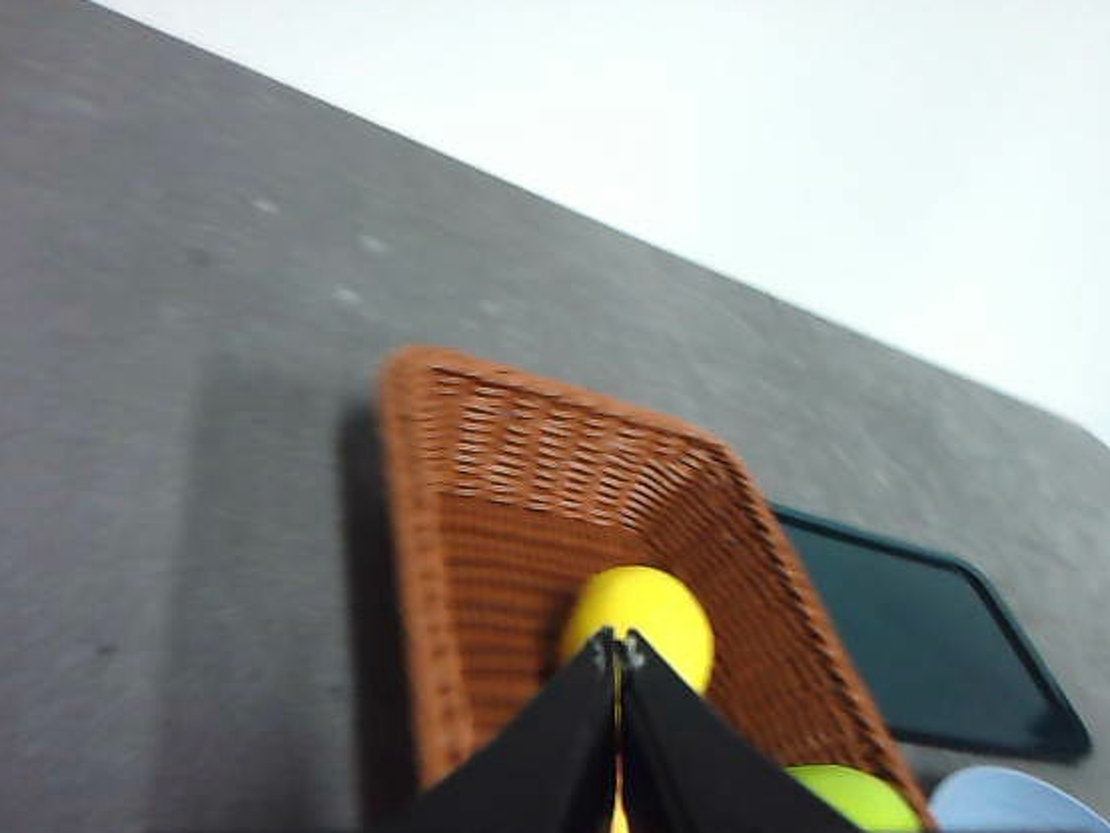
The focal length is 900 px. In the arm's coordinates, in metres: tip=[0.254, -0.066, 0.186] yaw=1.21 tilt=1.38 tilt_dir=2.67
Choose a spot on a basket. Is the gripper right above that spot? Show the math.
Basket: at (488, 522)
Going straight down, the gripper lands: below the image
Offset right in the image ≈ 0.022 m
Offset up in the image ≈ 0.235 m
Image right, in the arm's axes = (cos(yaw), sin(yaw)) = (cos(1.21), sin(1.21)) = (0.353, 0.936)
Image up, in the arm's axes = (-sin(yaw), cos(yaw)) = (-0.936, 0.353)
Move = offset right · image right + offset up · image up = 0.022 · (0.353, 0.936) + 0.235 · (-0.936, 0.353) = (-0.212, 0.104) m
Goal = tip + move = (0.254, -0.066) + (-0.212, 0.104) = (0.042, 0.038) m
Distance to move = √((-0.212)² + 0.104²) = 0.236 m
Lined up (within 0.02 m)? 0.236 ≥ 0.02, so no
